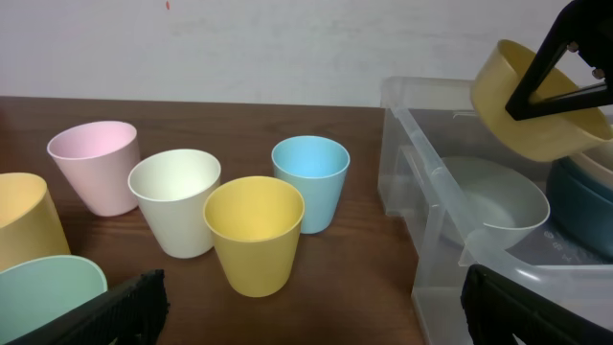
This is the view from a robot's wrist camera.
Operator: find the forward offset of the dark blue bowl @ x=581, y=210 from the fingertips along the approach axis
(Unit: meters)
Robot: 0.188
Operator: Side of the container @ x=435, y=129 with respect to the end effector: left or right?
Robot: right
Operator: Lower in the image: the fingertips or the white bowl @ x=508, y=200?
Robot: The fingertips
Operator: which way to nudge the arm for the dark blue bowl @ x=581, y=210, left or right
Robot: right
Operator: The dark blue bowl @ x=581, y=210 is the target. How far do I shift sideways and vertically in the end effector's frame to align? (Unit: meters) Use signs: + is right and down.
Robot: (0.272, 0.095)
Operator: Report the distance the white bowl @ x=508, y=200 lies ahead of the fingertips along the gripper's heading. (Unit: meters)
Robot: 0.237
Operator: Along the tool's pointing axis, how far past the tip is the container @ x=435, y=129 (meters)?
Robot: 0.286
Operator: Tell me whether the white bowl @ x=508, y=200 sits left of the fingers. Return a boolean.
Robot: False
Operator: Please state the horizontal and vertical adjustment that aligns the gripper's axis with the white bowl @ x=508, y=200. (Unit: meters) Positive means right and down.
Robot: (0.231, 0.114)
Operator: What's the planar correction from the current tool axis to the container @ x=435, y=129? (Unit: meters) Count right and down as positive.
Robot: (0.151, 0.045)
